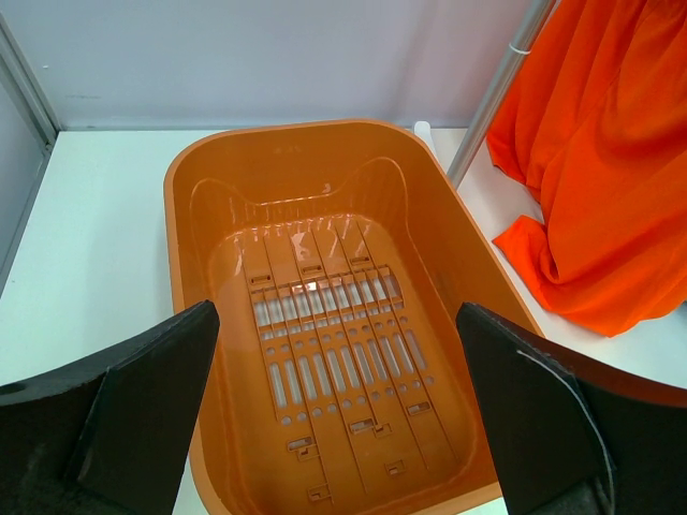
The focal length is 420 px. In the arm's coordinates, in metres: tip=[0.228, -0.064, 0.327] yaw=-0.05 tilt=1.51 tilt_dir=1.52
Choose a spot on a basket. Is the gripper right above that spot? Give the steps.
Basket: pixel (181, 193)
Spot straight below the gripper: (305, 475)
Offset right in the picture ≈ -0.139 m
Offset up in the picture ≈ 0.220 m
Picture right, in the arm's axes = (cos(yaw), sin(yaw)) = (cos(-0.05), sin(-0.05)) = (0.999, -0.050)
Picture up, in the arm's axes = (-sin(yaw), cos(yaw)) = (0.050, 0.999)
Move = offset right × picture right + offset up × picture up = -0.139 × (0.999, -0.050) + 0.220 × (0.050, 0.999) = (-0.128, 0.227) m
Target = tip + move = (0.228, -0.064) + (-0.128, 0.227) = (0.100, 0.163) m
Length of the move = √((-0.128)² + 0.227²) = 0.261 m
Lined up (within 0.02 m)? 0.261 ≥ 0.02, so no
